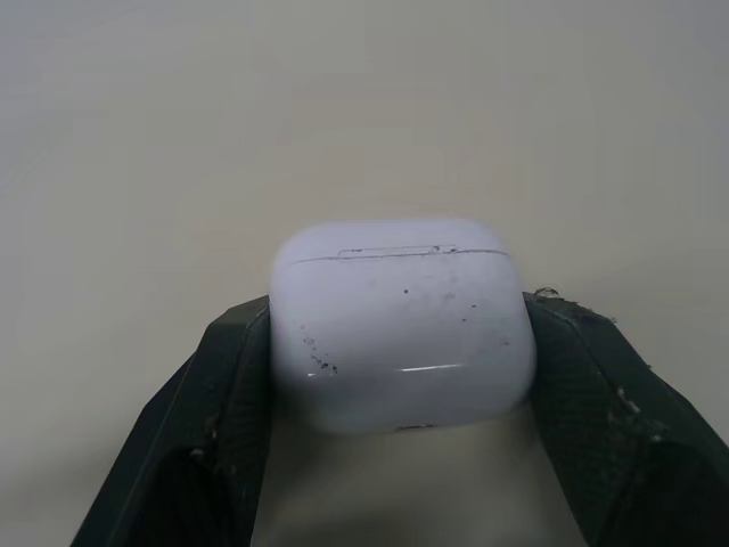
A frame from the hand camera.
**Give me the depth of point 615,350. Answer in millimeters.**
The depth is 69 millimeters.

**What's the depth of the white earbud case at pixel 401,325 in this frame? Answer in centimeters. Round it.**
8 centimeters, roughly.

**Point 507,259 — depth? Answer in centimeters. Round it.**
Depth: 9 centimeters.

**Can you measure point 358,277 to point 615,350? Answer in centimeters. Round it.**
Estimated: 4 centimeters.

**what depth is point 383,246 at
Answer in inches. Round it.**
It's about 3 inches away.

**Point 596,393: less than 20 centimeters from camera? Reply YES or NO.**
YES

